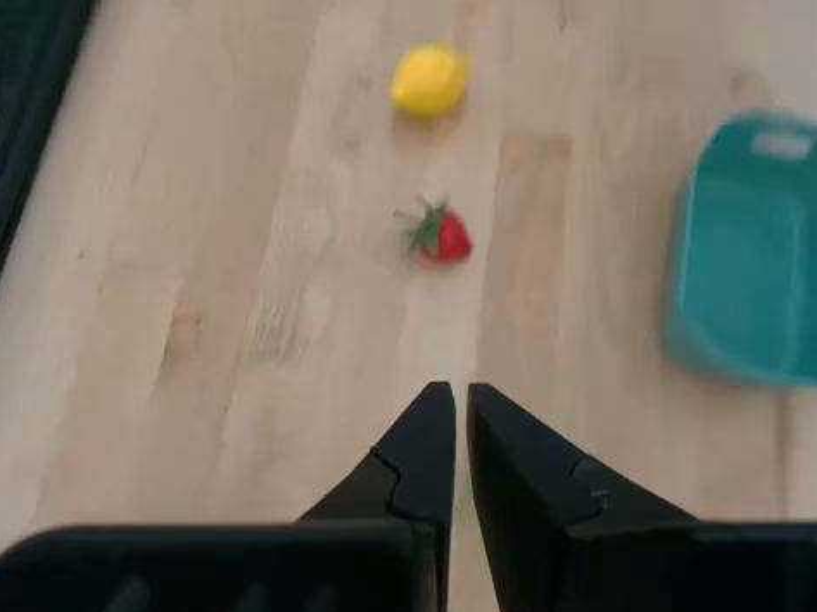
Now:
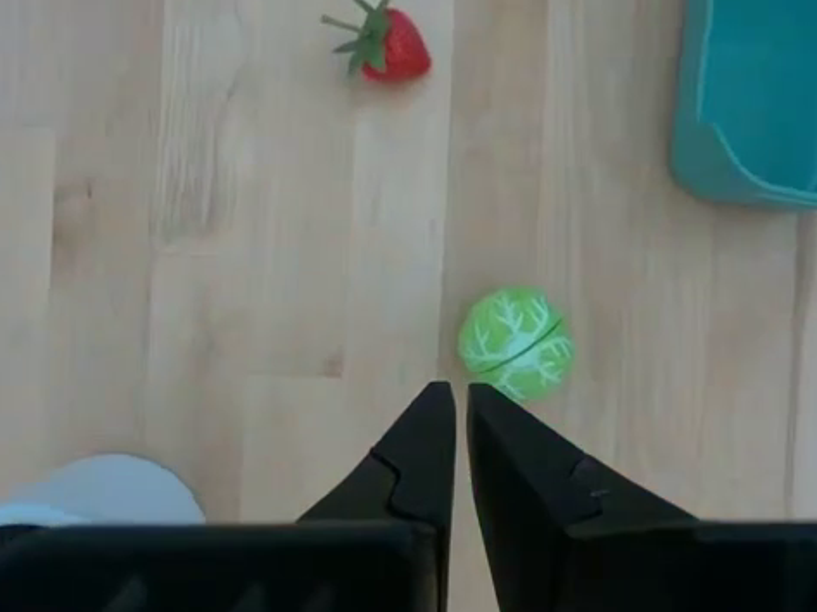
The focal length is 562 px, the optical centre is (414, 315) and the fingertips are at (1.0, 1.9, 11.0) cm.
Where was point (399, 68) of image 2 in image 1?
[447, 252]
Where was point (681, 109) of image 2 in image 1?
[669, 300]
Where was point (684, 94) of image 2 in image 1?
[671, 288]
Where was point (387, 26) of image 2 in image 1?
[442, 223]
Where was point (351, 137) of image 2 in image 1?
[405, 299]
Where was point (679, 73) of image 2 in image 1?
[668, 272]
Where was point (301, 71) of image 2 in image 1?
[372, 249]
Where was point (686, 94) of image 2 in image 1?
[672, 289]
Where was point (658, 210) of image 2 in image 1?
[653, 379]
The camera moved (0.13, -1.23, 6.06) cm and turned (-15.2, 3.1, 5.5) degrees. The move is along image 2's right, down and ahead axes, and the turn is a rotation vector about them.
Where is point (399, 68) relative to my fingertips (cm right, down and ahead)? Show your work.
In image 1: (447, 252)
Lens distortion: small, but the shift is too small to rely on once the turn is undone
Depth by eye ~ 25.4 cm
Right of the camera = (x - centre x) * depth / focal length = (399 - 414) * 25.4 / 562 = -0.7 cm
Down from the camera = (y - centre y) * depth / focal length = (68 - 315) * 25.4 / 562 = -11.2 cm
Offset = (right, down, depth) - fingertips = (-0.7, -11.2, 25.4) - (1.0, 1.9, 11.0) = (-1.7, -13.1, 14.4) cm
Between the fingers? no
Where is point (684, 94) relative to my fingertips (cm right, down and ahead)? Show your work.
In image 1: (671, 288)
Lens distortion: small
Without the rotation = (671, 288) rotated by (15.2, -3.1, -5.5) degrees = (637, 111)
Parallax in x = 637 - 684 = -47 px
Pixels from centre = 637 - 414 = 223 px
Depth = (focal length * move right - pixels from centre * move ahead) / parallax = (562 * 0.13 - 223 * 6.06) / (-47) = (73.06 - 1351.38) / (-47) = -1278.32 / (-47) = 27.2 cm
Right of the camera ~ 13.3 cm
Down from the camera ~ -10.8 cm
Offset = (right, down, depth) - fingertips = (13.3, -10.8, 27.2) - (1.0, 1.9, 11.0) = (12.3, -12.7, 16.2) cm
Between the fingers? no
